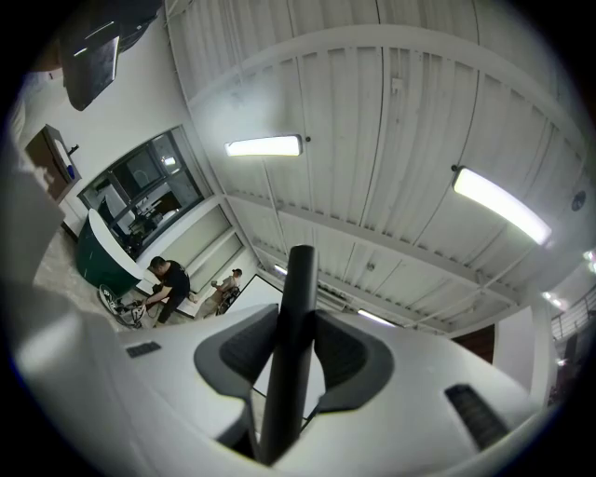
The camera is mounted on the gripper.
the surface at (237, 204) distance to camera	10.7 feet
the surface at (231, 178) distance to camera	8.9 feet
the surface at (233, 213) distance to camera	11.3 feet
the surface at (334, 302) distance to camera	12.2 feet
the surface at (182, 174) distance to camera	7.6 feet
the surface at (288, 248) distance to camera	11.5 feet
